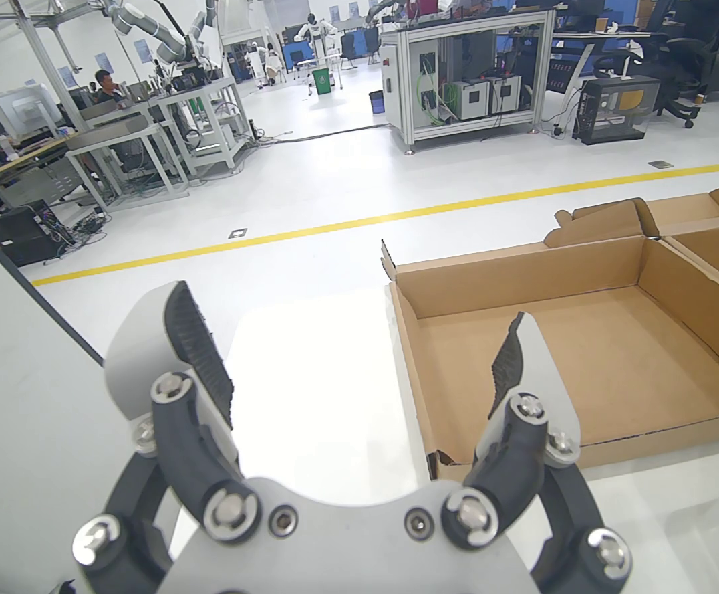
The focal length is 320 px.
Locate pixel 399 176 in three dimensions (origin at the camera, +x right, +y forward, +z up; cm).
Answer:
(32.2, 255.0, 95.5)

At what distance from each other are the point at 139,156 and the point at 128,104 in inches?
21.82

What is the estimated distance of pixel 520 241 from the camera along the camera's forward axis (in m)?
1.69

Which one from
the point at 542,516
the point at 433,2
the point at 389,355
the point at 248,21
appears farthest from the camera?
the point at 248,21

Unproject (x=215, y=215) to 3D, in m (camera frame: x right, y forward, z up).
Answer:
(-1.180, 2.562, 0.672)

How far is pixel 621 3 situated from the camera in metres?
3.04

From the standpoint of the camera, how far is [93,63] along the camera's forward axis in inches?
196.60

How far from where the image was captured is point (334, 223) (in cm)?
213.9

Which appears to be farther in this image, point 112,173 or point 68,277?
point 112,173

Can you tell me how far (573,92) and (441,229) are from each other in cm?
197.5

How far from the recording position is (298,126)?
4.36 meters

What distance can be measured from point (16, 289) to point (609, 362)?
2.449ft

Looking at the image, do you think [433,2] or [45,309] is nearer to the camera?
[45,309]

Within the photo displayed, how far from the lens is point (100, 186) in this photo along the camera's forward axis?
11.298 ft

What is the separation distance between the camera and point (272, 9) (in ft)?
18.28

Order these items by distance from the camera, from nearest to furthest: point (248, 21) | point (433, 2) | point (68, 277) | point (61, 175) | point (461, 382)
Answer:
point (461, 382)
point (68, 277)
point (433, 2)
point (61, 175)
point (248, 21)

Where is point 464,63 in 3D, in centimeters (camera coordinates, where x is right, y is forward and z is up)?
(95.9, 287.4, 213.2)

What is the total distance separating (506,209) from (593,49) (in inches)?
72.40

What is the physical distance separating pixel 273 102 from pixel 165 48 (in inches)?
128.59

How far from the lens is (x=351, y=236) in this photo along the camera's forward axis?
199.0 cm

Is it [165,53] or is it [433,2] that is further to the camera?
[165,53]

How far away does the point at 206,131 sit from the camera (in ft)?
10.98

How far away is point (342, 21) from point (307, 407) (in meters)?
7.45
